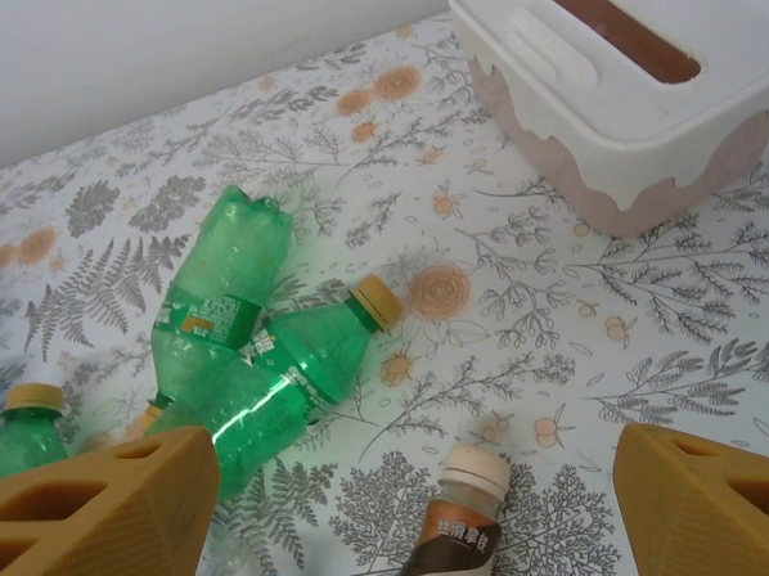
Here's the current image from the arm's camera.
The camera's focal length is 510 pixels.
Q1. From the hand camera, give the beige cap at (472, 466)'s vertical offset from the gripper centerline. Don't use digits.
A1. Down: one hundred eighteen millimetres.

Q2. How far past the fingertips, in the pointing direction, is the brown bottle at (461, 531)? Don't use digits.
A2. Seventy-eight millimetres.

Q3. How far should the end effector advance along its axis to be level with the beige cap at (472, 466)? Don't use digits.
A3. One hundred three millimetres.

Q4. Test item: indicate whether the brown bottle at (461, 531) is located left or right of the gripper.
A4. Right.

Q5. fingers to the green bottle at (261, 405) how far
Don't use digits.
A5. One hundred eighty-six millimetres.

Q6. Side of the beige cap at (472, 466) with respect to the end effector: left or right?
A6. Right.

